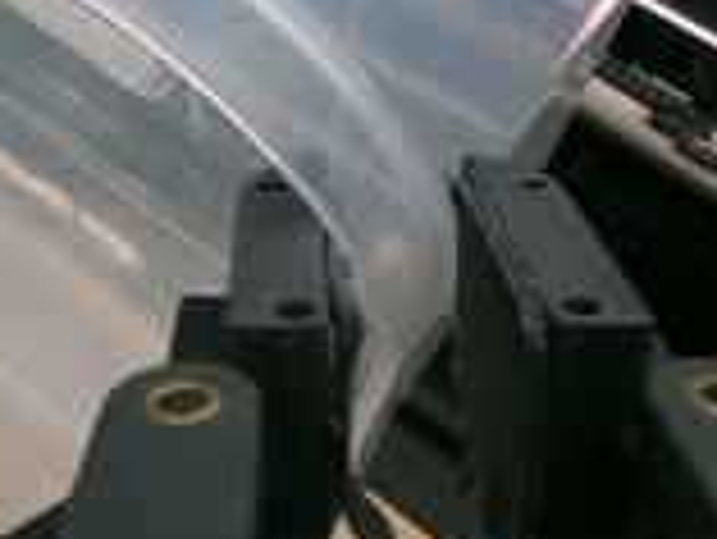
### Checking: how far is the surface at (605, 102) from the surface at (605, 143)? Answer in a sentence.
In the real scene, the surface at (605, 102) and the surface at (605, 143) are separated by 0.210 metres, point to point.

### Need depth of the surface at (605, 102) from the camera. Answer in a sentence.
The estimated depth of the surface at (605, 102) from the camera is 1.248 metres.

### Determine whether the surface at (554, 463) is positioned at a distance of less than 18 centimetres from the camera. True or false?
true

